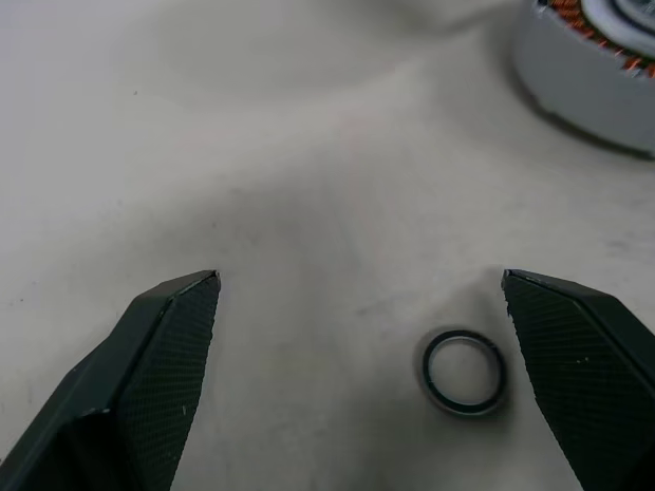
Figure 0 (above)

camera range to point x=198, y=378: 3 inches
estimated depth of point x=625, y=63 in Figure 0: 5 inches
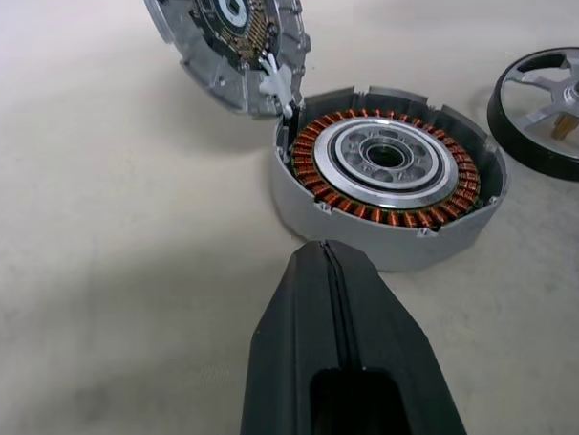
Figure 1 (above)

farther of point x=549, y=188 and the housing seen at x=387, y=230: Point x=549, y=188
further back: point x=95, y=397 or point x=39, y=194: Point x=39, y=194
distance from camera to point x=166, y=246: 6 inches
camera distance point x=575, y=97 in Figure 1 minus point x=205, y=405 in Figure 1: 3 inches
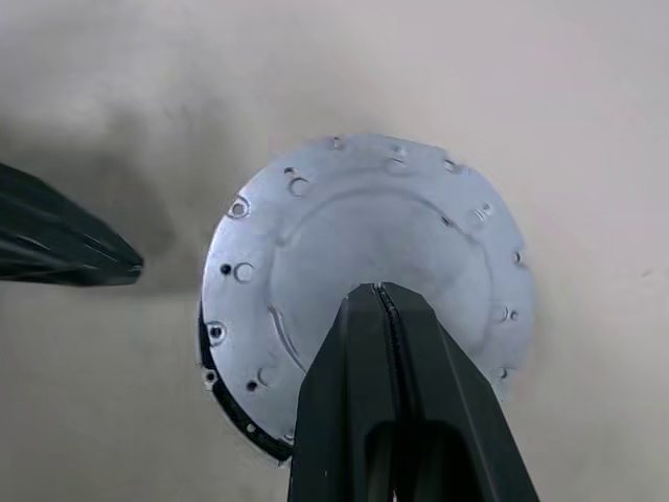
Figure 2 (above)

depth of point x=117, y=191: 7 inches
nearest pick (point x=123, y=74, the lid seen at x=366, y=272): The lid seen at x=366, y=272
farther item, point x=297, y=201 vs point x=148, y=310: Point x=148, y=310
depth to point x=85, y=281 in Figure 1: 5 inches
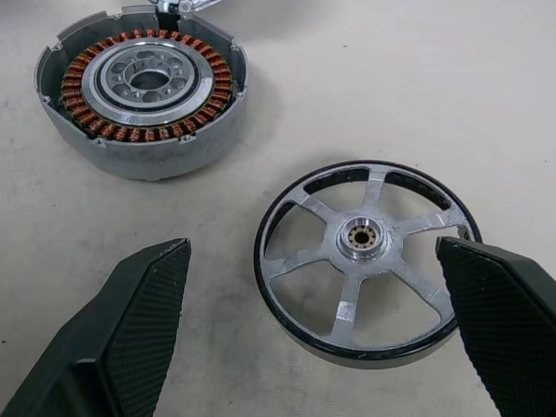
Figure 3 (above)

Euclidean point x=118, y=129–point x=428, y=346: 6 inches
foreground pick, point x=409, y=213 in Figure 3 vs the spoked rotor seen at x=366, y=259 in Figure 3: The spoked rotor seen at x=366, y=259 in Figure 3
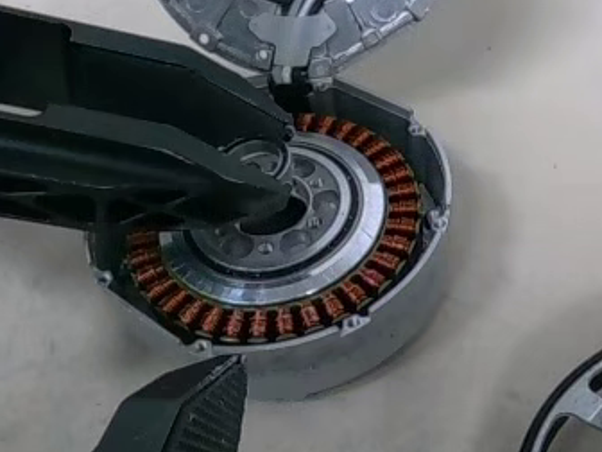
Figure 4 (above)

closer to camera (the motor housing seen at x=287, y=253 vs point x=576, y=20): The motor housing seen at x=287, y=253
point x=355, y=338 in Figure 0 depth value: 4 inches
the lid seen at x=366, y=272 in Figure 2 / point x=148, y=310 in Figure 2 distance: 4 inches
